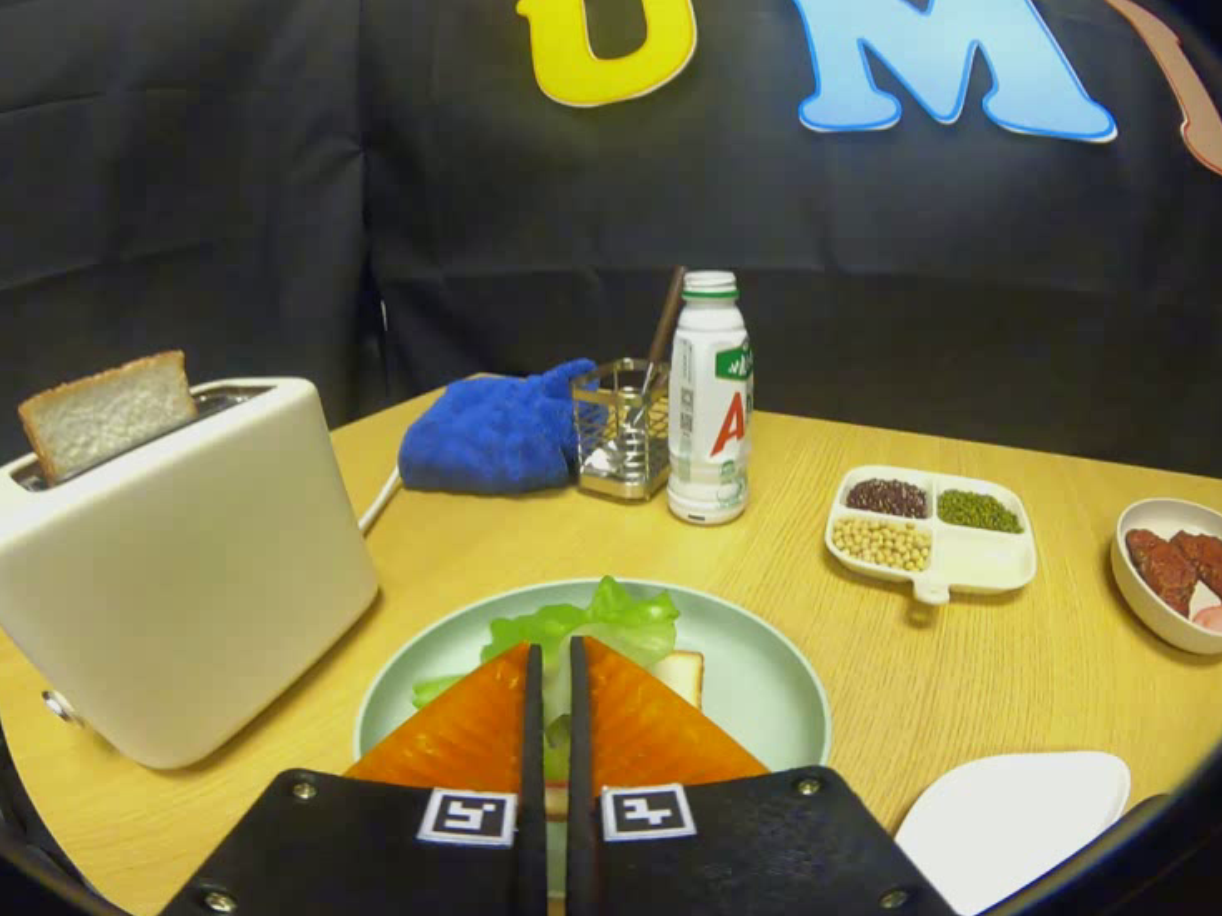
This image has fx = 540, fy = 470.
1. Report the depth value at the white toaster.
Approx. 7.0 in.
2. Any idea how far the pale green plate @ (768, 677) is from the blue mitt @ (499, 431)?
Approx. 12.6 in.
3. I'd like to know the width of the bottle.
Approx. 2.3 in.
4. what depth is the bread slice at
Approx. 7.7 in.
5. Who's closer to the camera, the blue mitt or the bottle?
The bottle.
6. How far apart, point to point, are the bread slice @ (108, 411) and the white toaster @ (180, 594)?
Approx. 4.3 in.
